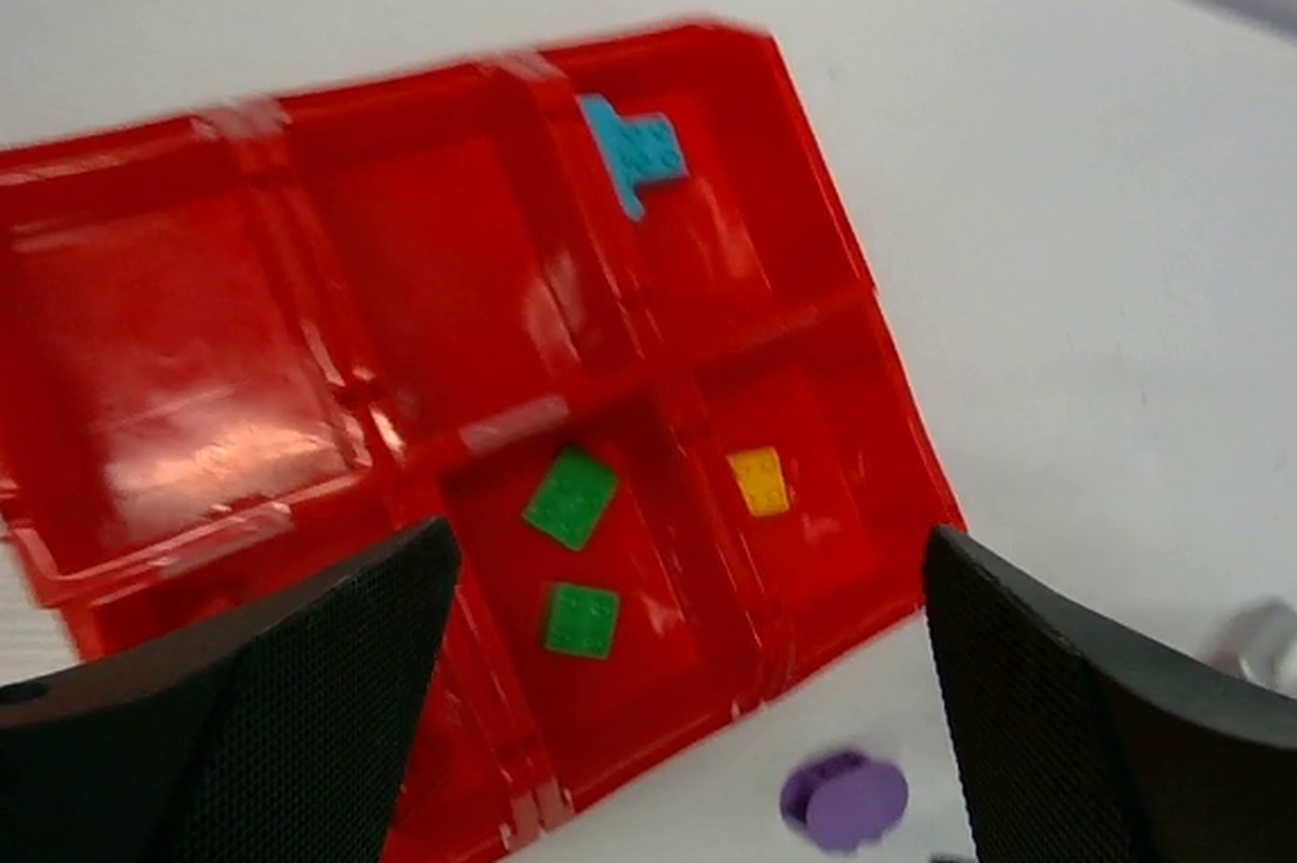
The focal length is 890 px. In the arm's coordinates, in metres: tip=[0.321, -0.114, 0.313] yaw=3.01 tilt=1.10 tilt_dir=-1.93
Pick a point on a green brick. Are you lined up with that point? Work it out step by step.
Green brick: pixel (570, 500)
Where the gripper would land, going straight down: (450, 558)
Gap right in the picture ~ 0.051 m
Gap up in the picture ~ 0.029 m
Picture right, in the arm's axes = (cos(yaw), sin(yaw)) = (cos(3.01), sin(3.01)) = (-0.991, 0.131)
Picture up, in the arm's axes = (-sin(yaw), cos(yaw)) = (-0.131, -0.991)
Move = gap right * picture right + gap up * picture up = 0.051 * (-0.991, 0.131) + 0.029 * (-0.131, -0.991) = (-0.054, -0.022) m
Target = tip + move = (0.321, -0.114) + (-0.054, -0.022) = (0.267, -0.136) m
Distance to move = sqrt((-0.054)**2 + (-0.022)**2) = 0.058 m
Lined up (within 0.02 m)? 0.058 >= 0.02, so no
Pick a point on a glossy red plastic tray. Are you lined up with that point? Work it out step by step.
Glossy red plastic tray: pixel (308, 321)
Where the gripper would land, going straight down: (450, 558)
Gap right in the picture ~ -0.069 m
Gap up in the picture ~ 0.086 m
Picture right, in the arm's axes = (cos(yaw), sin(yaw)) = (cos(3.01), sin(3.01)) = (-0.991, 0.131)
Picture up, in the arm's axes = (-sin(yaw), cos(yaw)) = (-0.131, -0.991)
Move = gap right * picture right + gap up * picture up = -0.069 * (-0.991, 0.131) + 0.086 * (-0.131, -0.991) = (0.057, -0.094) m
Target = tip + move = (0.321, -0.114) + (0.057, -0.094) = (0.378, -0.208) m
Distance to move = sqrt(0.057**2 + (-0.094)**2) = 0.110 m
Lined up (within 0.02 m)? 0.110 >= 0.02, so no
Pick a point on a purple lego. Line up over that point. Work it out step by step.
Purple lego: pixel (846, 796)
Where the gripper would land, going straight down: (450, 558)
Gap right in the picture ~ 0.202 m
Gap up in the picture ~ -0.118 m
Picture right, in the arm's axes = (cos(yaw), sin(yaw)) = (cos(3.01), sin(3.01)) = (-0.991, 0.131)
Picture up, in the arm's axes = (-sin(yaw), cos(yaw)) = (-0.131, -0.991)
Move = gap right * picture right + gap up * picture up = 0.202 * (-0.991, 0.131) + (-0.118) * (-0.131, -0.991) = (-0.185, 0.143) m
Target = tip + move = (0.321, -0.114) + (-0.185, 0.143) = (0.136, 0.029) m
Distance to move = sqrt((-0.185)**2 + 0.143**2) = 0.234 m
Lined up before the move (within 0.02 m)? 0.234 >= 0.02, so no
